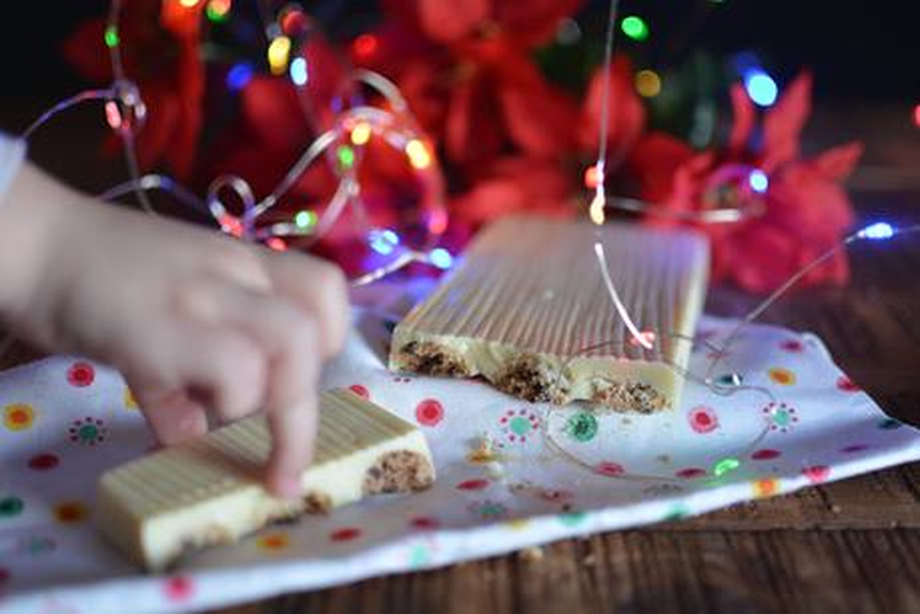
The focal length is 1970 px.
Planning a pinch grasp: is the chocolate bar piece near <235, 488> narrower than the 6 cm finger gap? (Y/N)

Y

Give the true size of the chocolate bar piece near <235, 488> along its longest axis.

8.7 cm

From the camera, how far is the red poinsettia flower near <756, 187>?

73.8 cm

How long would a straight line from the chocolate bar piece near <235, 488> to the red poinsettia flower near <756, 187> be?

30.2 cm

